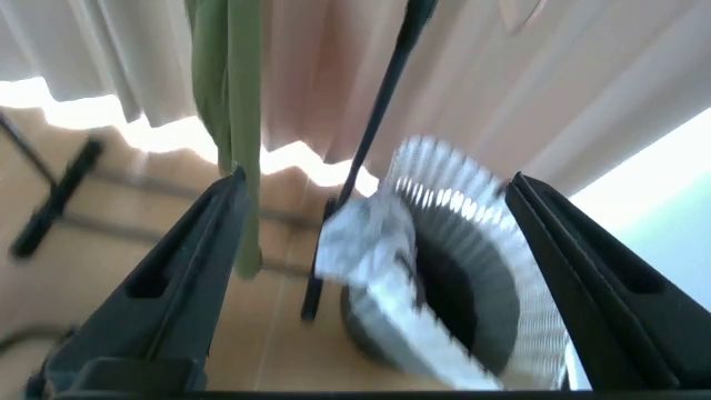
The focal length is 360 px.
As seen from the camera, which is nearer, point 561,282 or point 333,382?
point 561,282

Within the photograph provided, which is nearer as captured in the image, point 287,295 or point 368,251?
point 368,251

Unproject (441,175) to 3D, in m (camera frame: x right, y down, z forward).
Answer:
(0.192, -0.056, 0.794)

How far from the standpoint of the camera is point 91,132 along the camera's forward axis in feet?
3.308

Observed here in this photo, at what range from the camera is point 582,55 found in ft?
2.627

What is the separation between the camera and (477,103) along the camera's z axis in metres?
0.919

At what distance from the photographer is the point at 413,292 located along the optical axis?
1.909 feet

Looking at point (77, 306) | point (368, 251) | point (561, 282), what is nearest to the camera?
point (561, 282)

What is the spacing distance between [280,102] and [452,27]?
476 mm

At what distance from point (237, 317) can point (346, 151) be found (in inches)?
22.05

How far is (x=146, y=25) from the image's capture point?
788 mm

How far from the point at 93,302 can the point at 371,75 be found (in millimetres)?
856

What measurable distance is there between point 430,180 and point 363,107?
0.952 ft

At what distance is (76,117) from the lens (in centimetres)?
101.4

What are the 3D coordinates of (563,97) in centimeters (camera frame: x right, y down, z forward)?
(53.7, -26.5, 91.9)

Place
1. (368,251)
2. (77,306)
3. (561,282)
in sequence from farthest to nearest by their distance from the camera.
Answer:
(77,306) → (368,251) → (561,282)

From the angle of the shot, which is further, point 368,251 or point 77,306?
point 77,306

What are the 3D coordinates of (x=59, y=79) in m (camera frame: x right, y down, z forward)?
(-0.765, -0.314, 0.920)

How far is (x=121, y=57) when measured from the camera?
86.8 centimetres

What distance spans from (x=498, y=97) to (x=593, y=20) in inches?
9.57

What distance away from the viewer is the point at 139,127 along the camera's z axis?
1051mm

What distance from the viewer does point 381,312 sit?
70.7 centimetres

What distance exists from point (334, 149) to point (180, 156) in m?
0.454
